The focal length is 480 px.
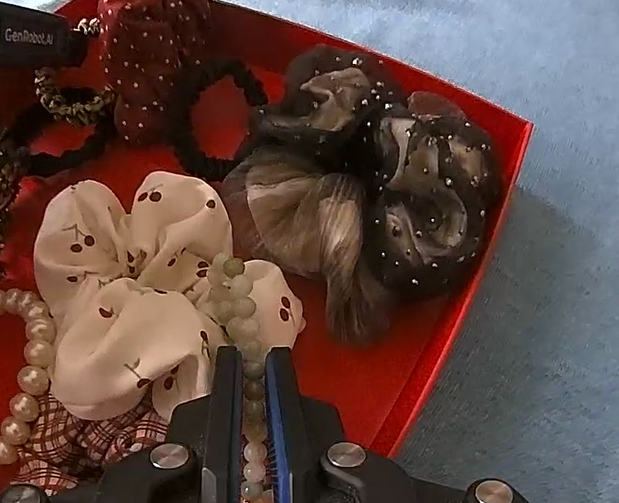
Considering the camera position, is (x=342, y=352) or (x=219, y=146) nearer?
(x=342, y=352)

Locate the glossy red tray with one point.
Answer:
(437, 336)

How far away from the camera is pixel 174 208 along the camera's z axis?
0.477 ft

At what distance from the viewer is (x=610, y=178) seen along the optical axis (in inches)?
8.19

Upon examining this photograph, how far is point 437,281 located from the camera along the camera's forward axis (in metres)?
0.14

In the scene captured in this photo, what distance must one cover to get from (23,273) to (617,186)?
276 millimetres

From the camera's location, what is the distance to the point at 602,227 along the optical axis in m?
0.19

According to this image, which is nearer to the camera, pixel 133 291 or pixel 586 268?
pixel 133 291

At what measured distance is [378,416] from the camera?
0.15 metres

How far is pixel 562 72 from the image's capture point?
24.7 centimetres

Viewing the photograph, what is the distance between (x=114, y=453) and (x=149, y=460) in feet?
0.17

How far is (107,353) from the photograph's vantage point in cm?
10.5

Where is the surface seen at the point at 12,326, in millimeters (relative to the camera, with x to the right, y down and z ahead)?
(-108, 29, 150)

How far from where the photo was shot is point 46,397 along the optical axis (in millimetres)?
124

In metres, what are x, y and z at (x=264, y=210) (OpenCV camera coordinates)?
(-0.014, -0.013, 0.152)

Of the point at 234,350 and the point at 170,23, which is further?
the point at 170,23

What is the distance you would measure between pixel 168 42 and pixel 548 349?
0.630ft

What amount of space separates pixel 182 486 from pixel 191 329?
49mm

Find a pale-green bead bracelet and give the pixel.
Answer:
(233, 294)
